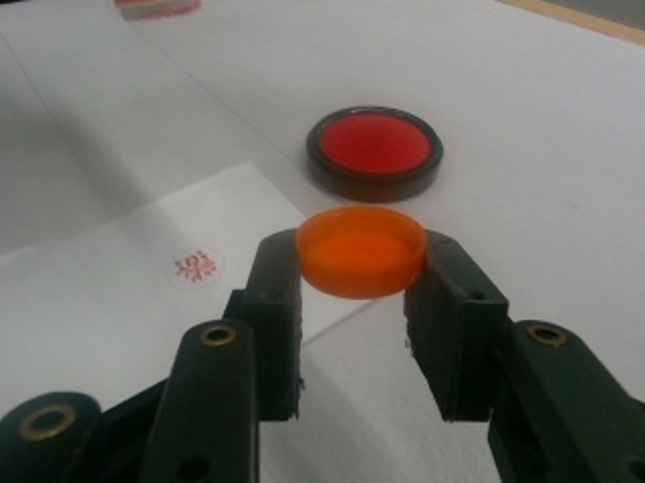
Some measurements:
I'd like the distance from the camera to the point at column 343, row 59. Tell me briefly. About 31.7 cm from the camera.
From the point at column 311, row 93, how far is the point at column 115, row 341? Tell me briefly. It comes to 19.4 cm.
What's the depth of the point at column 5, row 377 in this frame? Tell me briefly. 14.6 cm, roughly.
What's the z-distance of the point at column 198, row 256 from the camera? Tell me briefly. 18.4 cm from the camera.
Which of the point at column 115, row 341 and the point at column 59, row 115 is at the greater distance from the camera? Tell me briefly. The point at column 59, row 115, by depth.
Give an estimate of the distance between the point at column 15, row 379 and the point at column 343, row 59. Tell me briefly. I'd say 27.5 cm.
